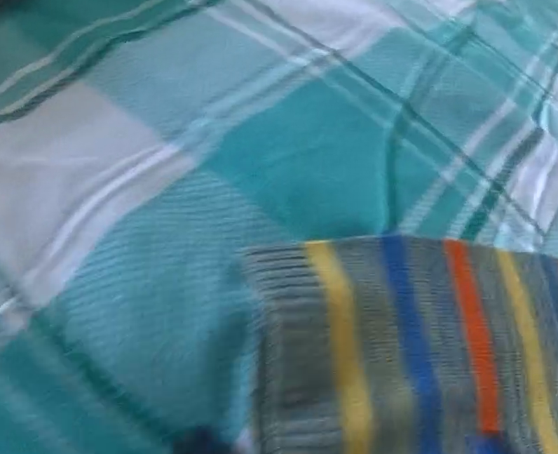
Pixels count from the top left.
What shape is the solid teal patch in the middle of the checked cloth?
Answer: It's roughly a four-sided block, skewed by the camera angle and folds.
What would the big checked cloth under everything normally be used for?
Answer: Probably covering a bed
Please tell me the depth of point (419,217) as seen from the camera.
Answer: The depth is 15.6 centimetres.
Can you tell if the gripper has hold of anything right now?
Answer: I can't tell, since only small dark blurry bits show at the bottom edge and no clear grip is visible.
